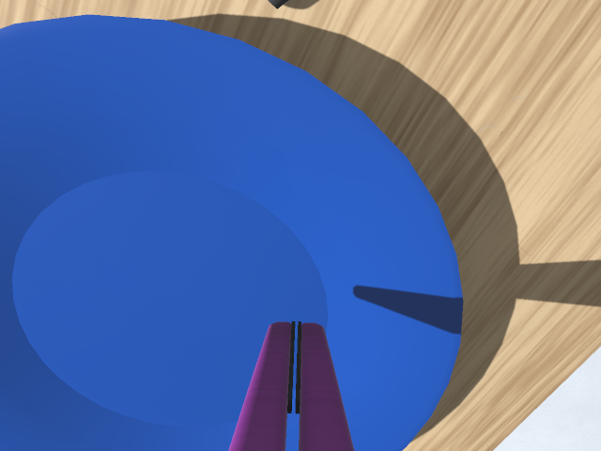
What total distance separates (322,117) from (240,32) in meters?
0.036

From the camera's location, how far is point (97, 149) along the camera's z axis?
127mm

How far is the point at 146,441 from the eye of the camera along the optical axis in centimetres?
18.3

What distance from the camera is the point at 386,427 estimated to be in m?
0.165

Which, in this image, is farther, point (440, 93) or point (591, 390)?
point (591, 390)

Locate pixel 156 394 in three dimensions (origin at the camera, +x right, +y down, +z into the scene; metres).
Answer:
(-0.061, 0.071, 0.175)

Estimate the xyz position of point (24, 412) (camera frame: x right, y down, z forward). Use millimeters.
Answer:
(-113, 77, 170)

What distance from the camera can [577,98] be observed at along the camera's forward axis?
0.128 meters

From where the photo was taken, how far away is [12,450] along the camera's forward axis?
171 mm

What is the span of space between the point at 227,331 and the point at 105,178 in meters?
0.071

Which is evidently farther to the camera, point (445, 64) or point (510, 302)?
point (510, 302)

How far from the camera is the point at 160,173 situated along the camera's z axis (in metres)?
0.134

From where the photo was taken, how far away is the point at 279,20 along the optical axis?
0.389 ft

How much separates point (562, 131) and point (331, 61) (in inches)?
3.06

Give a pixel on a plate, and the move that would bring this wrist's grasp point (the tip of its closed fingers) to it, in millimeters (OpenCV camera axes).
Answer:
(202, 242), offset (-33, -26, 14)

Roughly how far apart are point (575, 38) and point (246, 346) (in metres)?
0.151

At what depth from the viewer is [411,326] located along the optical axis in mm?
146

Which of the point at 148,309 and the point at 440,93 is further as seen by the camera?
the point at 148,309
